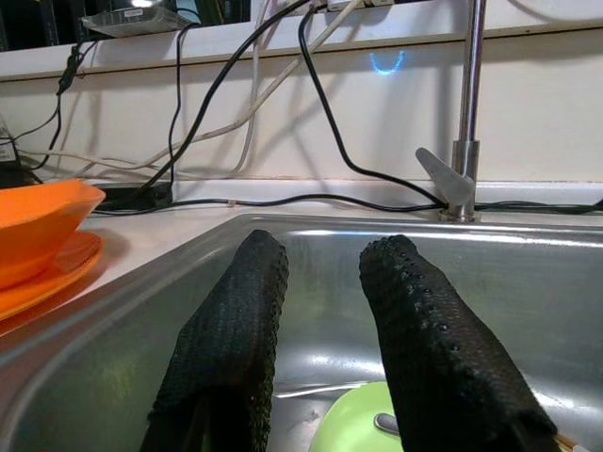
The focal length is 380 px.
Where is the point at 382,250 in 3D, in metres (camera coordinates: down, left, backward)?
(0.007, -0.021, -0.095)

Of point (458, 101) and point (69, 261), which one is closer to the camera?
point (69, 261)

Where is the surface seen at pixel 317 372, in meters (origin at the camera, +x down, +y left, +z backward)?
(0.170, -0.020, -0.427)

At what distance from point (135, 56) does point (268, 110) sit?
20.8 cm

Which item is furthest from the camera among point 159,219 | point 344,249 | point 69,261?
point 159,219

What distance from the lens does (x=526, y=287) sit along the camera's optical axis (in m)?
0.376

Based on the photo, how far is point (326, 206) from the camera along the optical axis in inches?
20.25

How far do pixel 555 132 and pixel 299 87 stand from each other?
1.035ft

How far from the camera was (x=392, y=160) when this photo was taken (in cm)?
49.6

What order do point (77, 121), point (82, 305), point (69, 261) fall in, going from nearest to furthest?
point (82, 305) < point (69, 261) < point (77, 121)

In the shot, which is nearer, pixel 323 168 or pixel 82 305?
pixel 82 305

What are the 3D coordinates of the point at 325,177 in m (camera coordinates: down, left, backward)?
(-0.064, -0.036, -0.532)

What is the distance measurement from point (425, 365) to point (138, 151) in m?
0.616

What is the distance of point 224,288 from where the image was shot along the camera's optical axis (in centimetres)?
7.3

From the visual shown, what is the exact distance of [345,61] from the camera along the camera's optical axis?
0.478m

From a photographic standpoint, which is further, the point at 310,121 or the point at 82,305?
the point at 310,121

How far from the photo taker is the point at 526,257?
1.220 feet

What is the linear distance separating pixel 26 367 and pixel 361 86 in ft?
1.444

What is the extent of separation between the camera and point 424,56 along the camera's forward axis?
451 mm

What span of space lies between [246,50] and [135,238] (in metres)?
0.272

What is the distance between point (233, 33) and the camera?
482 millimetres

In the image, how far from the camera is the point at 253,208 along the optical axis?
53.4 cm

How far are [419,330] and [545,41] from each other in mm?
476
